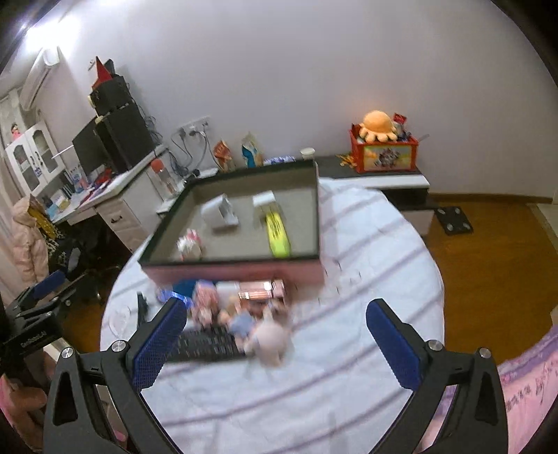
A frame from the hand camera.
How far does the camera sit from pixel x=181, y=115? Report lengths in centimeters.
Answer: 107.3 centimeters
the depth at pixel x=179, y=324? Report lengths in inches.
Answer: 3.7 inches
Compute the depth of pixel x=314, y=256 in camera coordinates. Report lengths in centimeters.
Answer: 22.8 centimeters
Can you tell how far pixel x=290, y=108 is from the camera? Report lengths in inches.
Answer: 39.5 inches
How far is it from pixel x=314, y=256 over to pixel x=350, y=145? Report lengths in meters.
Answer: 1.108 meters
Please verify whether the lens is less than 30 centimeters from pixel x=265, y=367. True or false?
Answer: True
